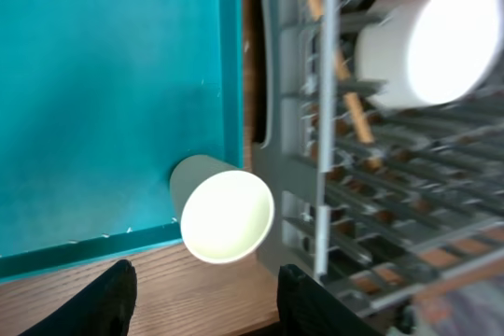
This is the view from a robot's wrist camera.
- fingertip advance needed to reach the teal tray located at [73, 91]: 17.8 centimetres.
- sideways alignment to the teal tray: 11.0 centimetres to the left.
